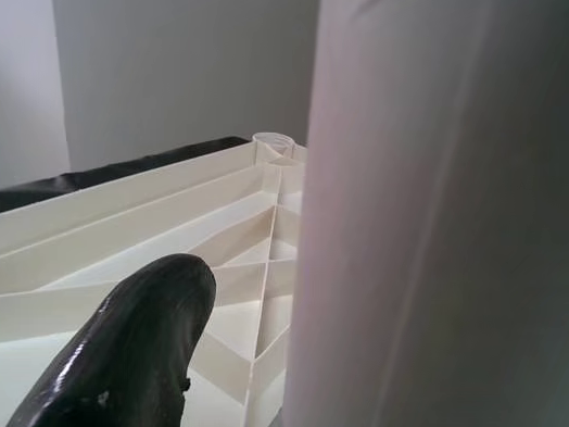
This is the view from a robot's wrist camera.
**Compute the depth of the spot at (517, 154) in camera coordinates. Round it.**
3 inches

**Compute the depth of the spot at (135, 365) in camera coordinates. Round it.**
3 inches

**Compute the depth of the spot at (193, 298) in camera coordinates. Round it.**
3 inches

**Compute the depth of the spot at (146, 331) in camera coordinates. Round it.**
3 inches

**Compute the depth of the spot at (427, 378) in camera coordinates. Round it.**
3 inches

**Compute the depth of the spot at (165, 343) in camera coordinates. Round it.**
3 inches

